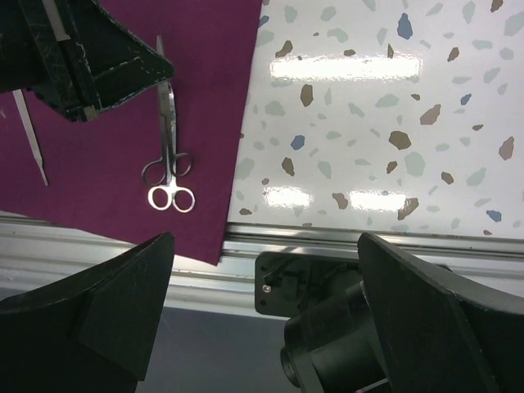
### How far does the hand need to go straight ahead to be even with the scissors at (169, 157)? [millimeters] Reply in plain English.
To be level with the scissors at (169, 157), the gripper must still advance 171 millimeters.

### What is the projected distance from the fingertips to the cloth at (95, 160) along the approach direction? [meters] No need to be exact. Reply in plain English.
The cloth at (95, 160) lies ahead of the gripper tips, along the gripper axis, by 0.18 meters.

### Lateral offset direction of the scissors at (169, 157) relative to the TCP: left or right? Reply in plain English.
The scissors at (169, 157) lies to the gripper's left.

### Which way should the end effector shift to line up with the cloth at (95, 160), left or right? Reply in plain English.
Aligning the TCP with the cloth at (95, 160) requires a shift to the left.

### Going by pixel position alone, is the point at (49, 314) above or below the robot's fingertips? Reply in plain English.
The point at (49, 314) appears below the robot's fingertips in the 2D image.

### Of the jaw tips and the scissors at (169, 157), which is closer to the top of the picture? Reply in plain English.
The scissors at (169, 157) is nearer the top of the picture than the jaw tips.

